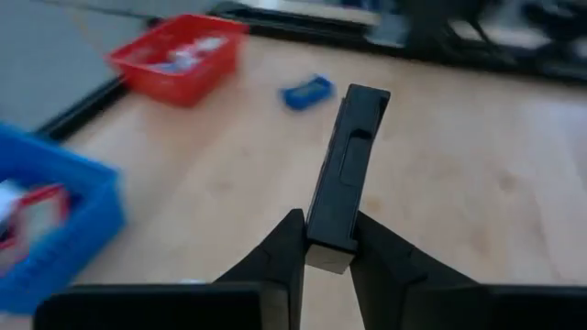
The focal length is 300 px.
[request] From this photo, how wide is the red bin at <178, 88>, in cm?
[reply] Maybe 16.7cm.
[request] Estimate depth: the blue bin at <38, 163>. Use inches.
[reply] Roughly 10.3in.
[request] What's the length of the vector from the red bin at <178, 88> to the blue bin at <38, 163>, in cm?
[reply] About 15.3cm.
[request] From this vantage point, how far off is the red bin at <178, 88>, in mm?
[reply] 345mm.
